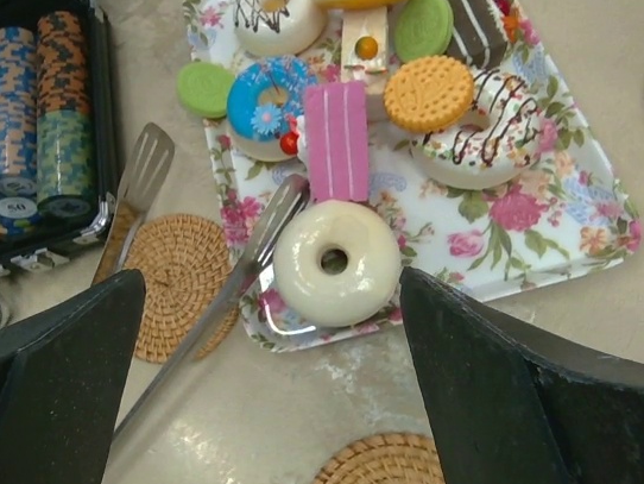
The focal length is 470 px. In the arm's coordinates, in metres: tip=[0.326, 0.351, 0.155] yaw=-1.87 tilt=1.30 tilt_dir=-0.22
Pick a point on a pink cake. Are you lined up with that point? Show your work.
Pink cake: at (333, 106)
Going straight down, the gripper lands at: (332, 340)
Offset right in the image: about 0.015 m
Offset up in the image: about 0.114 m
Image right, in the arm's axes = (cos(yaw), sin(yaw)) = (cos(-1.87), sin(-1.87)) = (-0.295, -0.956)
Image up, in the arm's axes = (-sin(yaw), cos(yaw)) = (0.956, -0.295)
Move = offset right * image right + offset up * image up = 0.015 * (-0.295, -0.956) + 0.114 * (0.956, -0.295) = (0.105, -0.048) m
New position = tip + move = (0.326, 0.351) + (0.105, -0.048) = (0.431, 0.303) m
Distance to move = sqrt(0.105^2 + (-0.048)^2) = 0.115 m
Lined up (within 0.02 m)? 0.115 >= 0.02, so no
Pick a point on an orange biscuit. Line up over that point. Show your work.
Orange biscuit: at (428, 94)
Going straight down, the gripper lands at: (332, 340)
Offset right in the image: about 0.065 m
Offset up in the image: about 0.119 m
Image right, in the arm's axes = (cos(yaw), sin(yaw)) = (cos(-1.87), sin(-1.87)) = (-0.295, -0.956)
Image up, in the arm's axes = (-sin(yaw), cos(yaw)) = (0.956, -0.295)
Move = offset right * image right + offset up * image up = 0.065 * (-0.295, -0.956) + 0.119 * (0.956, -0.295) = (0.095, -0.097) m
New position = tip + move = (0.326, 0.351) + (0.095, -0.097) = (0.421, 0.254) m
Distance to move = sqrt(0.095^2 + (-0.097)^2) = 0.136 m
Already lined up (within 0.02 m)? 0.136 >= 0.02, so no
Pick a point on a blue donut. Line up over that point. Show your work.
Blue donut: at (254, 121)
Going straight down, the gripper lands at: (332, 340)
Offset right in the image: about -0.035 m
Offset up in the image: about 0.125 m
Image right, in the arm's axes = (cos(yaw), sin(yaw)) = (cos(-1.87), sin(-1.87)) = (-0.295, -0.956)
Image up, in the arm's axes = (-sin(yaw), cos(yaw)) = (0.956, -0.295)
Move = offset right * image right + offset up * image up = -0.035 * (-0.295, -0.956) + 0.125 * (0.956, -0.295) = (0.130, -0.003) m
New position = tip + move = (0.326, 0.351) + (0.130, -0.003) = (0.456, 0.348) m
Distance to move = sqrt(0.130^2 + (-0.003)^2) = 0.130 m
Already lined up (within 0.02 m)? 0.130 >= 0.02, so no
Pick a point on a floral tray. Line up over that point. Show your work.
Floral tray: at (563, 222)
Going straight down, the gripper lands at: (332, 340)
Offset right in the image: about 0.128 m
Offset up in the image: about 0.057 m
Image right, in the arm's axes = (cos(yaw), sin(yaw)) = (cos(-1.87), sin(-1.87)) = (-0.295, -0.956)
Image up, in the arm's axes = (-sin(yaw), cos(yaw)) = (0.956, -0.295)
Move = offset right * image right + offset up * image up = 0.128 * (-0.295, -0.956) + 0.057 * (0.956, -0.295) = (0.017, -0.139) m
New position = tip + move = (0.326, 0.351) + (0.017, -0.139) = (0.343, 0.212) m
Distance to move = sqrt(0.017^2 + (-0.139)^2) = 0.140 m
Already lined up (within 0.02 m)? 0.140 >= 0.02, so no
